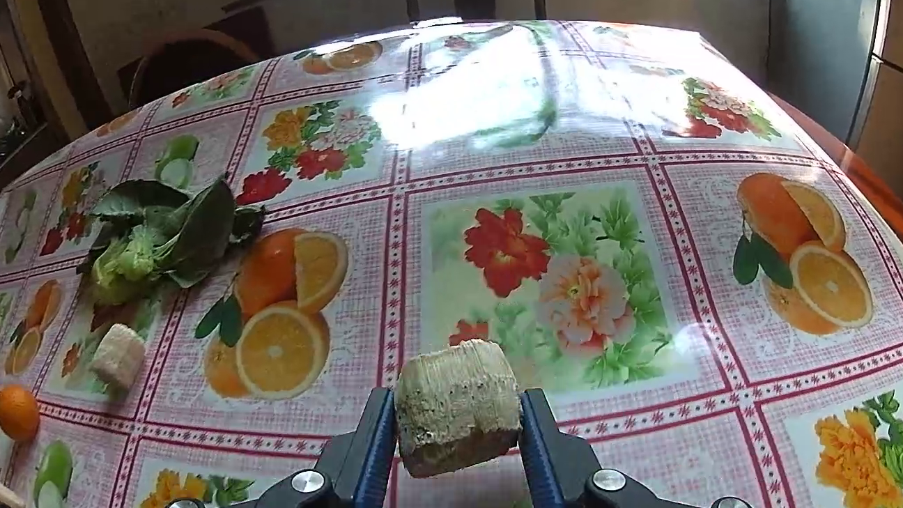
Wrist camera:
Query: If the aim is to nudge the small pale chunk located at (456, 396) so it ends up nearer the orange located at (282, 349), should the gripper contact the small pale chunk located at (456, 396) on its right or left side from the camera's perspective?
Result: right
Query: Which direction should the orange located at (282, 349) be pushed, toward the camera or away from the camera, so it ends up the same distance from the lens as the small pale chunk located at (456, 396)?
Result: toward the camera
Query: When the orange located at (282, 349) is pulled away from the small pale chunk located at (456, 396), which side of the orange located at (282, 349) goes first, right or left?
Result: left
